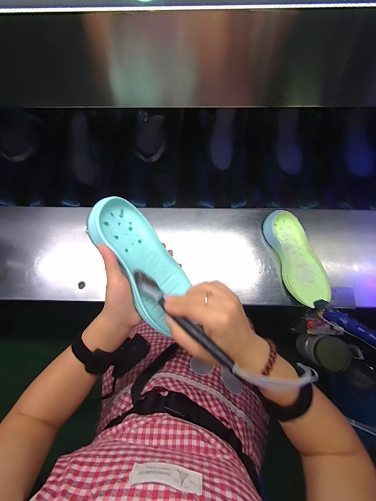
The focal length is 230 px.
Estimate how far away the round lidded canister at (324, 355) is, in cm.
56.9
